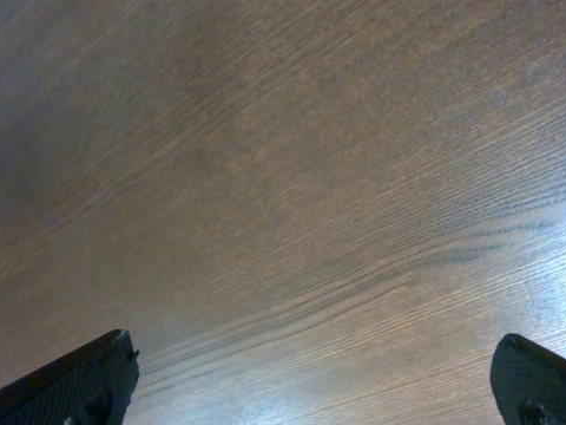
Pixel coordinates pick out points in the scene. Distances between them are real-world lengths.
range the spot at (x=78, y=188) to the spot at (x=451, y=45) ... 31.9 centimetres
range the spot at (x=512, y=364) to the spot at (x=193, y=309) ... 29.0 centimetres
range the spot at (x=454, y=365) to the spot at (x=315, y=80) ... 23.2 centimetres
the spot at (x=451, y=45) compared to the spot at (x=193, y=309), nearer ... the spot at (x=451, y=45)
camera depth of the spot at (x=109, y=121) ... 32.4 centimetres
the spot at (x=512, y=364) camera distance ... 8.3 centimetres
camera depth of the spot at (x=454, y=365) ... 27.7 centimetres
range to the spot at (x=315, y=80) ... 26.5 centimetres
